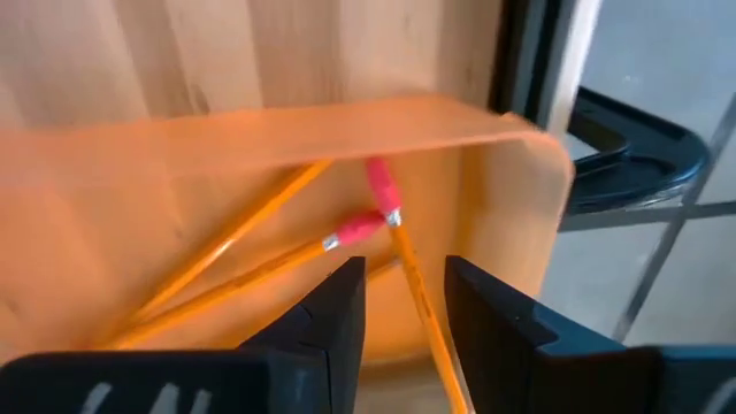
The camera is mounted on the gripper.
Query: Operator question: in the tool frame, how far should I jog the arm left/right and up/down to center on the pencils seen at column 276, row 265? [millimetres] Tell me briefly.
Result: Shift 61 mm left and 37 mm down.
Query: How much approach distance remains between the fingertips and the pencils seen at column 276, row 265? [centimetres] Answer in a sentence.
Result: The forward offset of the pencils seen at column 276, row 265 from the gripper's fingertips along the gripper's axis is 7.0 cm.
